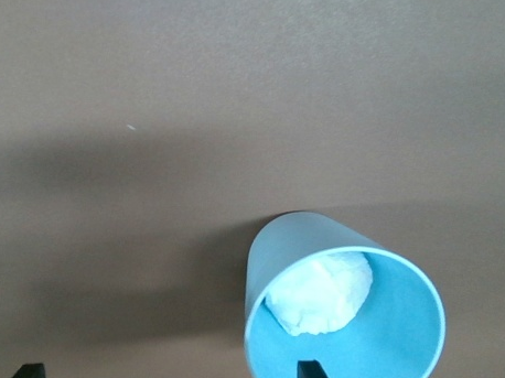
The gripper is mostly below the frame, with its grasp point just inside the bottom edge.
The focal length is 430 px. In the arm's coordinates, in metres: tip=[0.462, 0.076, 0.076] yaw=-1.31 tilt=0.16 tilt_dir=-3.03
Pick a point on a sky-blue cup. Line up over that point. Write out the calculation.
Sky-blue cup: pixel (378, 358)
Spot straight below the gripper: (183, 281)
Offset right in the picture ≈ 0.086 m
Offset up in the picture ≈ -0.007 m
Picture right, in the arm's axes = (cos(yaw), sin(yaw)) = (cos(-1.31), sin(-1.31)) = (0.258, -0.966)
Picture up, in the arm's axes = (-sin(yaw), cos(yaw)) = (0.966, 0.258)
Move = offset right × picture right + offset up × picture up = 0.086 × (0.258, -0.966) + (-0.007) × (0.966, 0.258) = (0.015, -0.085) m
Target = tip + move = (0.462, 0.076) + (0.015, -0.085) = (0.477, -0.009) m
Length of the move = √(0.015² + (-0.085)²) = 0.086 m
Lined up before moving (within 0.02 m)? 0.086 ≥ 0.02, so no
